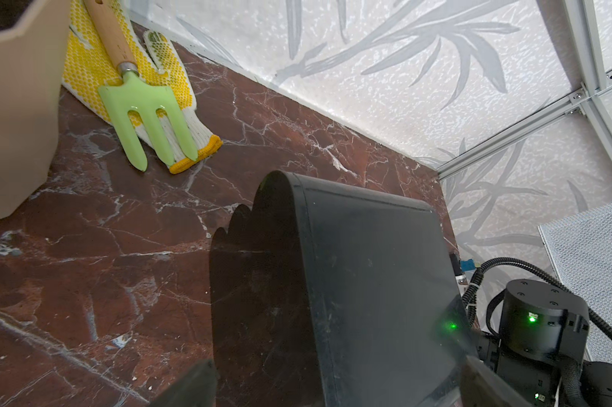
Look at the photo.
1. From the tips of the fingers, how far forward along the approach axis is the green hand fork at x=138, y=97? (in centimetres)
Around 25 centimetres forward.
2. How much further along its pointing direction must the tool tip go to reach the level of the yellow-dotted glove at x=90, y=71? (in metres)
0.24 metres along the approach axis.
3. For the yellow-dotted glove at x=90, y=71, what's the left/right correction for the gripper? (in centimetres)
Roughly 25 centimetres left for the yellow-dotted glove at x=90, y=71.
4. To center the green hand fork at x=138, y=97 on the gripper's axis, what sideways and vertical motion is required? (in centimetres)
To line the gripper up with the green hand fork at x=138, y=97 in its own frame, it should move 22 centimetres left and 8 centimetres up.
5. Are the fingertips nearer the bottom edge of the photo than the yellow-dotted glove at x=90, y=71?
Yes.
